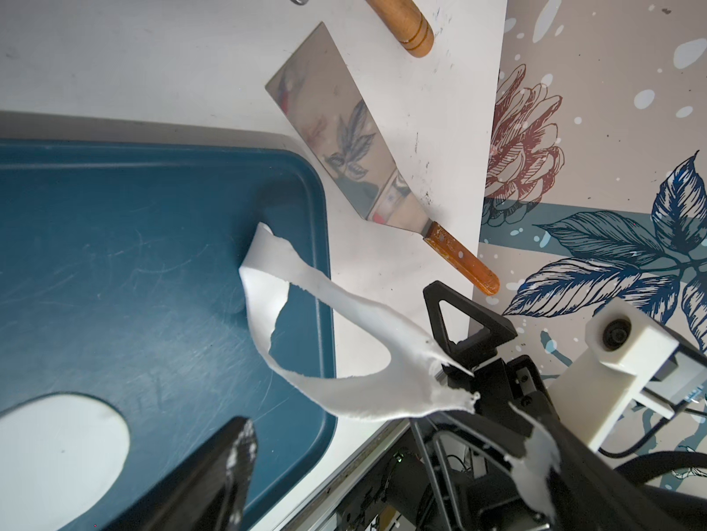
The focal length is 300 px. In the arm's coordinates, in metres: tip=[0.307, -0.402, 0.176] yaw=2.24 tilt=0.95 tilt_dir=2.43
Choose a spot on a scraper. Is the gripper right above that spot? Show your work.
Scraper: at (315, 91)
Going straight down, the gripper lands at: (193, 300)
Offset right in the image ≈ 0.108 m
Offset up in the image ≈ 0.121 m
Image right, in the arm's axes = (cos(yaw), sin(yaw)) = (cos(2.24), sin(2.24)) = (-0.620, 0.784)
Image up, in the arm's axes = (-sin(yaw), cos(yaw)) = (-0.784, -0.620)
Move = offset right × image right + offset up × image up = 0.108 × (-0.620, 0.784) + 0.121 × (-0.784, -0.620) = (-0.162, 0.010) m
New position = tip + move = (0.307, -0.402) + (-0.162, 0.010) = (0.145, -0.392) m
Distance to move = √((-0.162)² + 0.010²) = 0.162 m
Lined up (within 0.02 m)? 0.162 ≥ 0.02, so no
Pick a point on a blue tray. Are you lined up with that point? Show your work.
Blue tray: at (117, 231)
Going straight down, the gripper lands at: (193, 300)
Offset right in the image ≈ -0.025 m
Offset up in the image ≈ 0.045 m
Image right, in the arm's axes = (cos(yaw), sin(yaw)) = (cos(2.24), sin(2.24)) = (-0.620, 0.784)
Image up, in the arm's axes = (-sin(yaw), cos(yaw)) = (-0.784, -0.620)
Move = offset right × image right + offset up × image up = -0.025 × (-0.620, 0.784) + 0.045 × (-0.784, -0.620) = (-0.020, -0.048) m
New position = tip + move = (0.307, -0.402) + (-0.020, -0.048) = (0.287, -0.450) m
Distance to move = √((-0.020)² + (-0.048)²) = 0.052 m
Lined up (within 0.02 m)? 0.052 ≥ 0.02, so no
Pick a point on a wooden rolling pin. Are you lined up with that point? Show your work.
Wooden rolling pin: at (406, 30)
Going straight down, the gripper lands at: (193, 300)
Offset right in the image ≈ 0.194 m
Offset up in the image ≈ 0.176 m
Image right, in the arm's axes = (cos(yaw), sin(yaw)) = (cos(2.24), sin(2.24)) = (-0.620, 0.784)
Image up, in the arm's axes = (-sin(yaw), cos(yaw)) = (-0.784, -0.620)
Move = offset right × image right + offset up × image up = 0.194 × (-0.620, 0.784) + 0.176 × (-0.784, -0.620) = (-0.258, 0.043) m
New position = tip + move = (0.307, -0.402) + (-0.258, 0.043) = (0.049, -0.359) m
Distance to move = √((-0.258)² + 0.043²) = 0.262 m
Lined up (within 0.02 m)? 0.262 ≥ 0.02, so no
